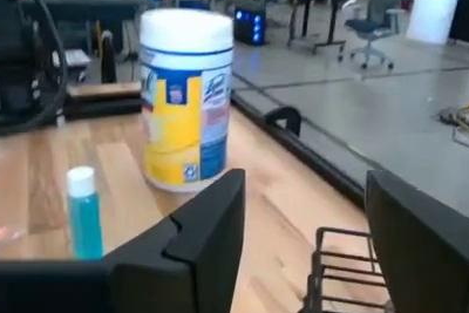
whats the distance to the caddy @ [349, 304] from the gripper fingers
(Unit: millimeters)
Answer:
Approximately 287 millimetres.
